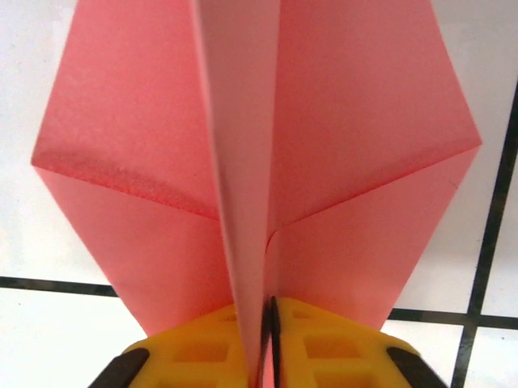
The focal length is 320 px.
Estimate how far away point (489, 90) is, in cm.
8.0
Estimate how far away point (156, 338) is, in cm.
6.9
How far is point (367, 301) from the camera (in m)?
0.089
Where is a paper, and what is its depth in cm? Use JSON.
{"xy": [241, 153], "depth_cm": 7.1}
